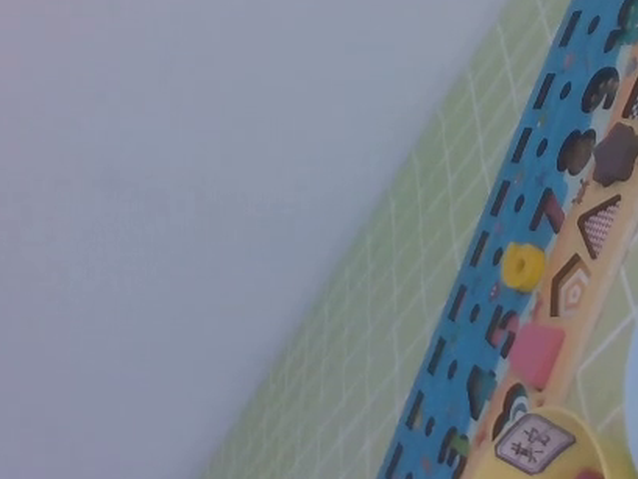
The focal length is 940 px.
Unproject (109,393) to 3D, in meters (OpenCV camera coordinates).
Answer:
(-0.224, 0.166, 1.037)

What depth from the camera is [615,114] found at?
0.534 metres

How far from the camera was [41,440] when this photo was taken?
1.079m

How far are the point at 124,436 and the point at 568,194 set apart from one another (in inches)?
26.99

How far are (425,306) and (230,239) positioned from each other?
0.266m

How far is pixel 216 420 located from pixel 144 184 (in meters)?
0.326

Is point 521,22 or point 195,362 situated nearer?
point 521,22

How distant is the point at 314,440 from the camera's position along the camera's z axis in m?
0.843

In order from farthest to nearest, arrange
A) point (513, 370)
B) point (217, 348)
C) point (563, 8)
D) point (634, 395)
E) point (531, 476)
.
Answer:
1. point (217, 348)
2. point (563, 8)
3. point (513, 370)
4. point (531, 476)
5. point (634, 395)

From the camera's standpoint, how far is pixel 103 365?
101.1cm

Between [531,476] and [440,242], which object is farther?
[440,242]

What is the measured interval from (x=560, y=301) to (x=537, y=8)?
0.284 metres

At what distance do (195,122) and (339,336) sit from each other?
0.777 ft

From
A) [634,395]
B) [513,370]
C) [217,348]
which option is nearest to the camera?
[634,395]

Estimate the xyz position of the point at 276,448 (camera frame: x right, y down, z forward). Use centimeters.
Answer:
(-4.1, 20.7, 94.4)

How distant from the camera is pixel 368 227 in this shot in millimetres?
916

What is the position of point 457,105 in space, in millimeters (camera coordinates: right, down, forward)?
(119, -115, 799)

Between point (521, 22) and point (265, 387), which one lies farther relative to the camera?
point (265, 387)

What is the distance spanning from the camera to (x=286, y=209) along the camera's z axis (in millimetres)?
892

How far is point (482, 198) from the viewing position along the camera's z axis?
676 millimetres

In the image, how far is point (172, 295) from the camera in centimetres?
95.3

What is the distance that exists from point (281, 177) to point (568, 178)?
0.361 m

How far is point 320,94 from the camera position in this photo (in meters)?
0.820
